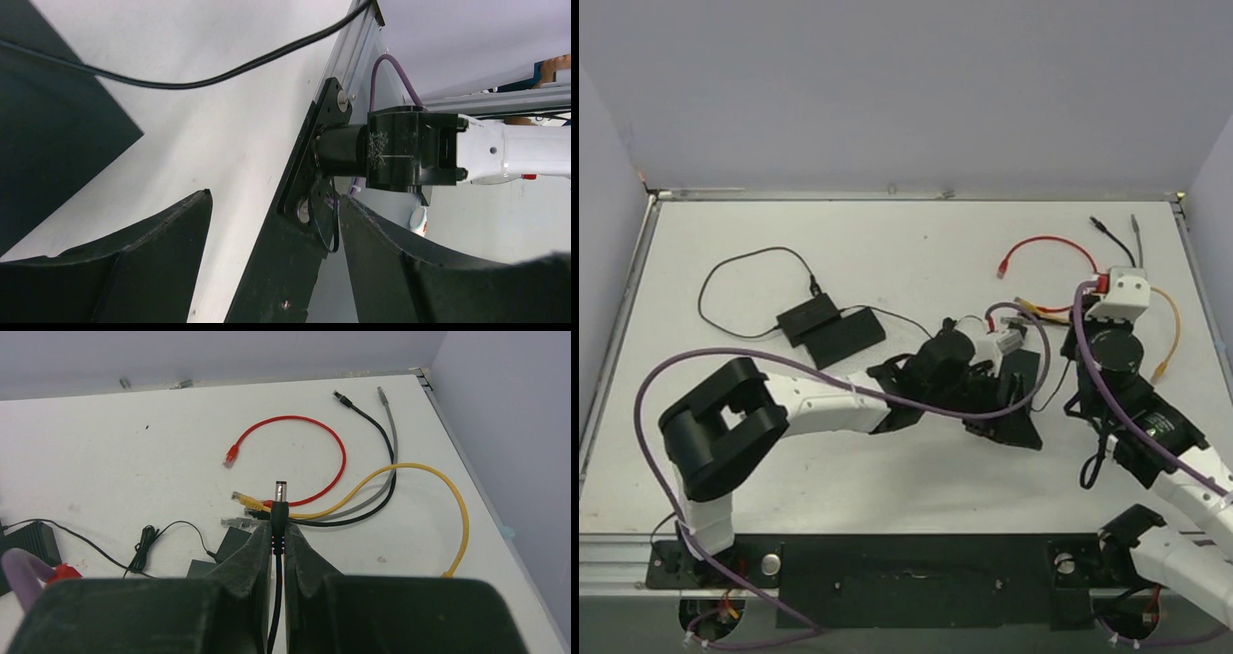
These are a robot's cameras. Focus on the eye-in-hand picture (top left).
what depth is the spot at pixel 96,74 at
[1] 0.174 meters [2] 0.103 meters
1
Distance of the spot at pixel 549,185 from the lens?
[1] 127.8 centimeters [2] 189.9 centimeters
2
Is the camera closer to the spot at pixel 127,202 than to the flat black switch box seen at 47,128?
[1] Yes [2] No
2
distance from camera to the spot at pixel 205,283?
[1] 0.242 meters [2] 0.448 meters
1
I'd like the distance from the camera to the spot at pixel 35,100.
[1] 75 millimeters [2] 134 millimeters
2
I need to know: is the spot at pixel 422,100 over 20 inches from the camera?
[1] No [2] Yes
2
